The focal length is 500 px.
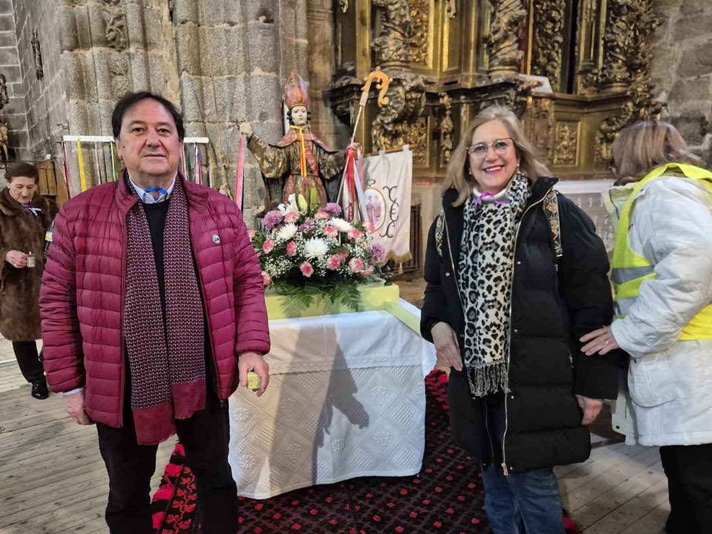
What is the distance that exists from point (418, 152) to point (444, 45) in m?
1.15

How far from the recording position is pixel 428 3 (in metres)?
4.96

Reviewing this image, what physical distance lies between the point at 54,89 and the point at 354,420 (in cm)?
533

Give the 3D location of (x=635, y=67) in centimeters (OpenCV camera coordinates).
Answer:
(330, -236, 601)

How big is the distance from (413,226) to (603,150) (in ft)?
9.11

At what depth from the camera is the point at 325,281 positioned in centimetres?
276

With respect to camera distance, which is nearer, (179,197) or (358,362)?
(179,197)

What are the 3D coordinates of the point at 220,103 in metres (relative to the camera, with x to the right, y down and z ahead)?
(-1.27, -1.54, 4.65)

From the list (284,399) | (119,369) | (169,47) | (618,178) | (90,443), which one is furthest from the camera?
(169,47)

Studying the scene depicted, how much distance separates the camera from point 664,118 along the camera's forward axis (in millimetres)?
6214

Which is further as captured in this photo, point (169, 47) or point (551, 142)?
point (551, 142)

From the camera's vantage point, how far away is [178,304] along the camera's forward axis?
159cm

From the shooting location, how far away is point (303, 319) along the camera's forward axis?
8.50 ft

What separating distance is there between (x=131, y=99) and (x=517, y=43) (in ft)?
14.5

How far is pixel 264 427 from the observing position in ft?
7.91

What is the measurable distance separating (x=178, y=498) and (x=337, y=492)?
0.83 m

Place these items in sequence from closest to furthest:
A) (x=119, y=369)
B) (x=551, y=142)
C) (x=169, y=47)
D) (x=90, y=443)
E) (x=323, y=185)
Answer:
1. (x=119, y=369)
2. (x=90, y=443)
3. (x=323, y=185)
4. (x=169, y=47)
5. (x=551, y=142)

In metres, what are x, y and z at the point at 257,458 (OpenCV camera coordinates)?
(-0.49, 0.95, 2.44)

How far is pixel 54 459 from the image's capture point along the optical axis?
2926 millimetres

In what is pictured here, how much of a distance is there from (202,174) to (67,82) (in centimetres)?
137

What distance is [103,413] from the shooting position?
154 centimetres

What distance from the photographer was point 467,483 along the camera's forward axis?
8.66 feet

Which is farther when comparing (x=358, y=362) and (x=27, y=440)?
(x=27, y=440)
